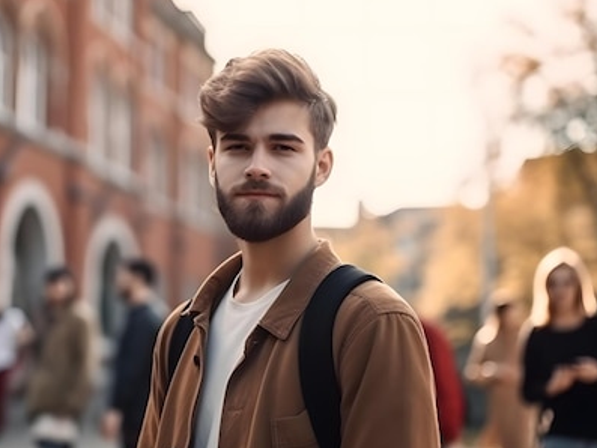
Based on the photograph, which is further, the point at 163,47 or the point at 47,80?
the point at 163,47

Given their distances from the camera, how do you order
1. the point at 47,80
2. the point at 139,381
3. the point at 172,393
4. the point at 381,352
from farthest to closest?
the point at 47,80, the point at 139,381, the point at 172,393, the point at 381,352

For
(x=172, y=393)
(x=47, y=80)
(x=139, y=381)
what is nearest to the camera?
(x=172, y=393)

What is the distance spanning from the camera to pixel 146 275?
8.50 metres

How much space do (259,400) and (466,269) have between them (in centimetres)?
3880

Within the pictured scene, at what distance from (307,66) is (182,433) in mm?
843

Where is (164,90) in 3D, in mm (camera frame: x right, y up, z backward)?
(-3922, 3901, -35786)

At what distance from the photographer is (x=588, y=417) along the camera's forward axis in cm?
643

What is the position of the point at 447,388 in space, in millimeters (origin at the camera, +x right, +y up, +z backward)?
(904, -1001, -7466)

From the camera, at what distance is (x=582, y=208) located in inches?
1301

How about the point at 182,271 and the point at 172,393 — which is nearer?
the point at 172,393

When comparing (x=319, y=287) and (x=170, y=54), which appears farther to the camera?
(x=170, y=54)

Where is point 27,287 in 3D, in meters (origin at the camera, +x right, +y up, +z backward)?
(-5.66, -1.34, -25.45)

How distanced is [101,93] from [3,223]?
7473 millimetres

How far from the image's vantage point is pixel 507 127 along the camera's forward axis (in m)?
32.3

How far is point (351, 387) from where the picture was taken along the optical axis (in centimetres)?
236

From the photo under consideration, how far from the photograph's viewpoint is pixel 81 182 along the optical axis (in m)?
26.4

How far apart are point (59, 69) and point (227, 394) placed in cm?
2372

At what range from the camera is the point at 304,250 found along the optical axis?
265 cm

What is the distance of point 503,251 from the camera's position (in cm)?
3675

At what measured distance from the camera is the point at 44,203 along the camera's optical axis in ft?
80.4

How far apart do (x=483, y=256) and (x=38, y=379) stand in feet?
87.1

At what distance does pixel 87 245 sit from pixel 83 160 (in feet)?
6.67
